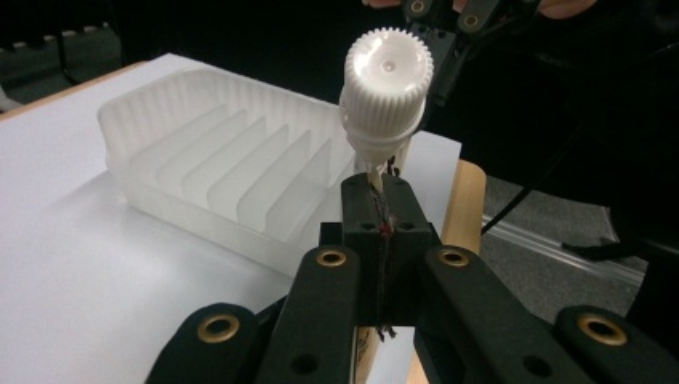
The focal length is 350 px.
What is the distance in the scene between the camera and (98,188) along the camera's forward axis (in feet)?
1.104

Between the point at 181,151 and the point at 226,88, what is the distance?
0.342ft

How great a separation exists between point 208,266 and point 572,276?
49.99 inches

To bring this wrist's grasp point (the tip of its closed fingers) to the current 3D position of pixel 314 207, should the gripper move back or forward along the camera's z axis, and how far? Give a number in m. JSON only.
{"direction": "forward", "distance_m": 0.179}

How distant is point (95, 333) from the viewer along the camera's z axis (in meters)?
0.236

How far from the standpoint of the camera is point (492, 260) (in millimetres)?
1174

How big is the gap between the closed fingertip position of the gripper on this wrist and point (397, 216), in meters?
0.029

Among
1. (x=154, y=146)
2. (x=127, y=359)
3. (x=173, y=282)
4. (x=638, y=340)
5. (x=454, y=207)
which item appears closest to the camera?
(x=638, y=340)

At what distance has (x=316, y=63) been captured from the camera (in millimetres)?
1150

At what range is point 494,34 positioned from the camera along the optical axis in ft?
0.452

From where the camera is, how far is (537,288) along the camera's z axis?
110.3cm

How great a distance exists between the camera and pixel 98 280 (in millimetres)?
265

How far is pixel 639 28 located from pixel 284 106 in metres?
0.278

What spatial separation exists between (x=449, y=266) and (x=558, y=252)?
4.628ft

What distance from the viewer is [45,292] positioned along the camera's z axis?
25.3 cm

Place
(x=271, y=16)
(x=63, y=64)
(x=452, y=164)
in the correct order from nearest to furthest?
(x=452, y=164)
(x=271, y=16)
(x=63, y=64)

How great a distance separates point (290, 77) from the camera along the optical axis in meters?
1.220

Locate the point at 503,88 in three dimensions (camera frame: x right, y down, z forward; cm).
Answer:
(52.9, -33.5, 111.7)

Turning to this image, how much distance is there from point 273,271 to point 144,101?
0.197m

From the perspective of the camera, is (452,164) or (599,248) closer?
(452,164)

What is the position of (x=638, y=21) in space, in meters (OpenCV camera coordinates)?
(0.170, -0.097, 0.197)

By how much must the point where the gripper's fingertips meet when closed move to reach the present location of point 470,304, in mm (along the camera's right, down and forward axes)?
(12, 11, -56)

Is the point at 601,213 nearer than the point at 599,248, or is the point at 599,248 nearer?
the point at 599,248

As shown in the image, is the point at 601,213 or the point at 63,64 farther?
the point at 63,64

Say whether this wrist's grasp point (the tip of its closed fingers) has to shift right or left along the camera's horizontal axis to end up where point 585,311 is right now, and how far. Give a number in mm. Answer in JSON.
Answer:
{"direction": "right", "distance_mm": 31}

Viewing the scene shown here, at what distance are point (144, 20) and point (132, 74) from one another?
1.045 metres

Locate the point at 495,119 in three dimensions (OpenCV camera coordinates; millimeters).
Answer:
(537, -252, 1192)
